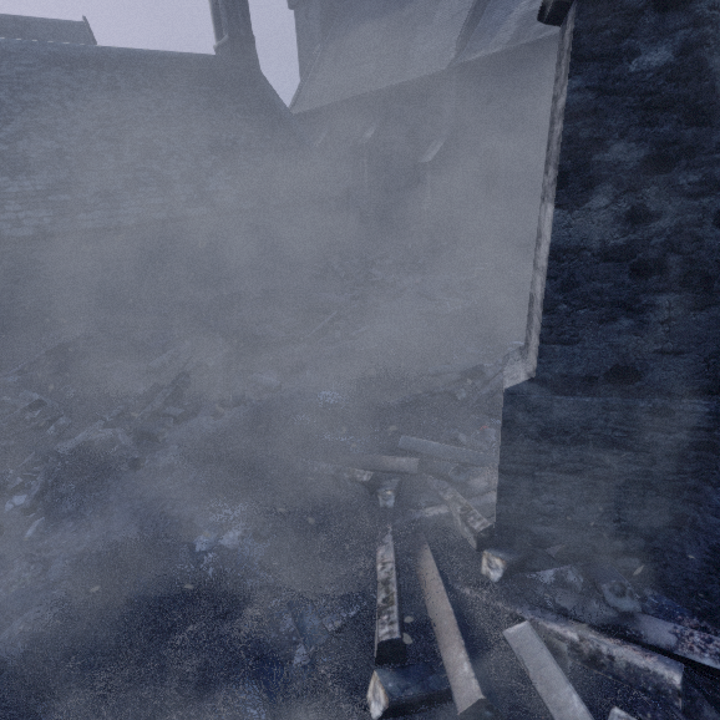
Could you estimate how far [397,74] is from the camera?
1749 centimetres

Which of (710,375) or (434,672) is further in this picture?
(434,672)

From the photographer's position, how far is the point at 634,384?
295 centimetres

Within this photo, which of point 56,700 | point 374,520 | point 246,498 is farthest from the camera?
point 246,498

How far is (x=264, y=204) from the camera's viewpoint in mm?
14313

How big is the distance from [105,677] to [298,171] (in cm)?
1672

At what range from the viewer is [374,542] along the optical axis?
13.9 feet

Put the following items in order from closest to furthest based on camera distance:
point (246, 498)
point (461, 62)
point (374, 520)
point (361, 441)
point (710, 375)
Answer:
1. point (710, 375)
2. point (374, 520)
3. point (246, 498)
4. point (361, 441)
5. point (461, 62)

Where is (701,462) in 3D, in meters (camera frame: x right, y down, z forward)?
(2.50, 0.75, 3.04)

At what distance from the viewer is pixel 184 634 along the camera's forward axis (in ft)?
11.5

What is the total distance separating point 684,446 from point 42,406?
877 cm

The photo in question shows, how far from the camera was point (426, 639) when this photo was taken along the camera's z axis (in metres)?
3.47

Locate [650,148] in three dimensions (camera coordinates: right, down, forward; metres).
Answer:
(1.67, -1.22, 2.31)

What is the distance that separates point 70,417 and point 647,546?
8.31m

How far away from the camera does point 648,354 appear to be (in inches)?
111

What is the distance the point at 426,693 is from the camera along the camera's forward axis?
2902 mm

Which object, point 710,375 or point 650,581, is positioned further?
point 650,581

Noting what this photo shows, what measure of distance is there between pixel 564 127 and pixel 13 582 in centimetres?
661

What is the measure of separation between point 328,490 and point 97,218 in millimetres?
11915

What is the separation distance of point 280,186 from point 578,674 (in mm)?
15729

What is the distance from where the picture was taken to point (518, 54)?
44.9 ft

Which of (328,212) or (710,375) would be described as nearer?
(710,375)

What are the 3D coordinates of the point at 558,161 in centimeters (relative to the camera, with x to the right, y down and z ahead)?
(122, -123, 245)
